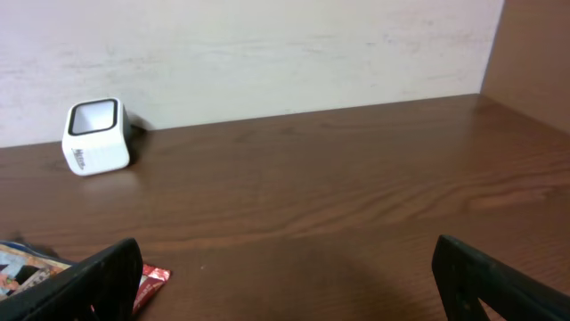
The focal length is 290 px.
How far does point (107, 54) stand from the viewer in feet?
1.644

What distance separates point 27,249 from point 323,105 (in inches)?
19.67

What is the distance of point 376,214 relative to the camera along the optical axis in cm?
32.6

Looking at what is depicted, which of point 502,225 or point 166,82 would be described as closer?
point 502,225

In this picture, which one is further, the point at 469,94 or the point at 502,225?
the point at 469,94

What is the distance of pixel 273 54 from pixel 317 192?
28.9 centimetres

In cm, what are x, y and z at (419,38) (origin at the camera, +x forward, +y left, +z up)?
(54.4, -25.9, 22.8)

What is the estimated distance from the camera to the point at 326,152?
45.0cm

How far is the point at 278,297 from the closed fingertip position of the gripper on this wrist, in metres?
0.179

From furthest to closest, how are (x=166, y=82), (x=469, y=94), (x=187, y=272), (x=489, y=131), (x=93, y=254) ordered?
(x=469, y=94), (x=166, y=82), (x=489, y=131), (x=93, y=254), (x=187, y=272)

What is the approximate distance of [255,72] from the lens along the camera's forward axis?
543mm

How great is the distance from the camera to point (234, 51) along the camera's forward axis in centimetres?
52.0

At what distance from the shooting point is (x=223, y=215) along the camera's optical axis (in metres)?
0.347

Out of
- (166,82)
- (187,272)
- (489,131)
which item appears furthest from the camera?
(166,82)

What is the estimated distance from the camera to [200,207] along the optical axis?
1.193 ft

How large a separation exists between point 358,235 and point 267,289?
10.9 centimetres

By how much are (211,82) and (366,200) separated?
0.362 m

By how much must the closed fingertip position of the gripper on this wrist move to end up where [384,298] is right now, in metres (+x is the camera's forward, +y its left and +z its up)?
(0.147, -0.086, -0.082)

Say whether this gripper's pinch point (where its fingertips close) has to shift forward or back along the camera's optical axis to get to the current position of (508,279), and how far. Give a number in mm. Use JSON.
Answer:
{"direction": "back", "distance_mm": 28}

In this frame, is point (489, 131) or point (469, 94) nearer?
point (489, 131)

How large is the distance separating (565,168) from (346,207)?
293 millimetres

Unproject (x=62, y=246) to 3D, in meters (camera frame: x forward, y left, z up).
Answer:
(0.325, 0.249, -0.099)

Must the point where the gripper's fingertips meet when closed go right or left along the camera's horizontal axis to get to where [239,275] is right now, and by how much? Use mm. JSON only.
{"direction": "left", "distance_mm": 41}

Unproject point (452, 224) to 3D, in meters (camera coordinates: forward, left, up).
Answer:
(0.303, -0.180, -0.069)

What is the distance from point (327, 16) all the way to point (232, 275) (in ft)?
1.473

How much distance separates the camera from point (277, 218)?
0.334 meters

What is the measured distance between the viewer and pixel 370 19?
0.518m
